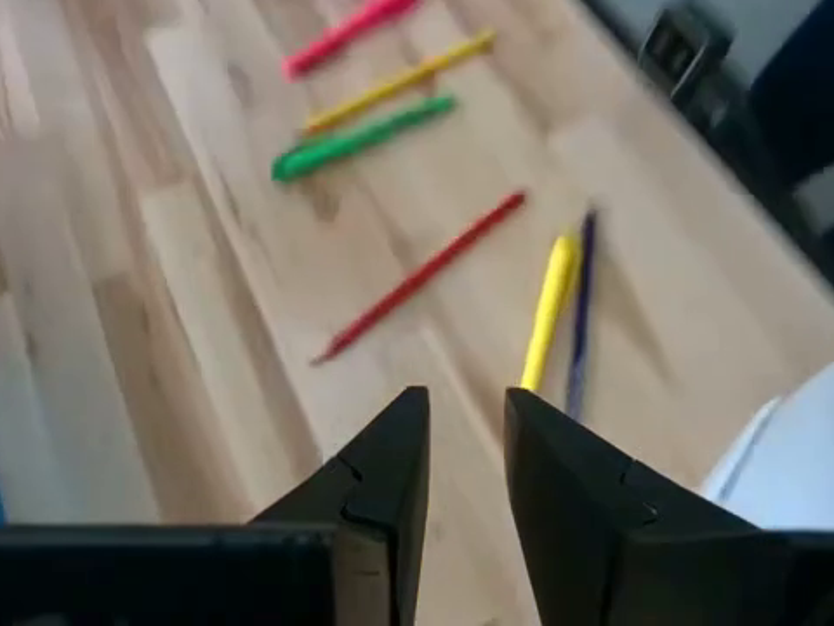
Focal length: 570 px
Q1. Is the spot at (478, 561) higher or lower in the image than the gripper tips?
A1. In the image, the spot at (478, 561) appears lower than the gripper tips.

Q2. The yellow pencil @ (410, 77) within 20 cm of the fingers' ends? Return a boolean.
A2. false

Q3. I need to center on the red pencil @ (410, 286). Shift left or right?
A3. Confirmed: left.

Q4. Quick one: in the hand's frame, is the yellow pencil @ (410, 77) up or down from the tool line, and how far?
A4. Go 81 mm up.

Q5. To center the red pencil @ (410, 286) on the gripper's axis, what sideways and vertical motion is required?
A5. Move 19 mm left and 45 mm down.

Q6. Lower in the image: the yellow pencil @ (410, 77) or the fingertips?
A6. The fingertips are lower in the image.

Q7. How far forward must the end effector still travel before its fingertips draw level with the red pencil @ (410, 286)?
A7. Estimated 237 mm.

